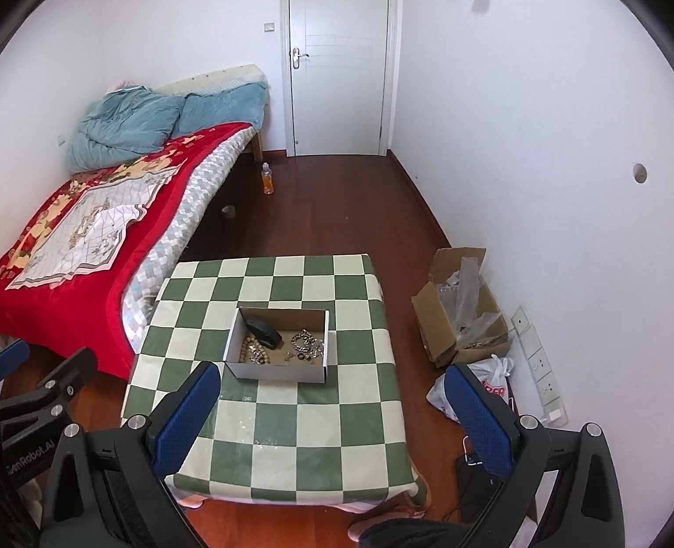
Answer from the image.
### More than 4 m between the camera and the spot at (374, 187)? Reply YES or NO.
NO

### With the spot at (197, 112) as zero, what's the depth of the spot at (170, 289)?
-1.04 m

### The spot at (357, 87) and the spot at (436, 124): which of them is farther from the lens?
the spot at (357, 87)

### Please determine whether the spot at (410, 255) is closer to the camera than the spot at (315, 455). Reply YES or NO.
NO

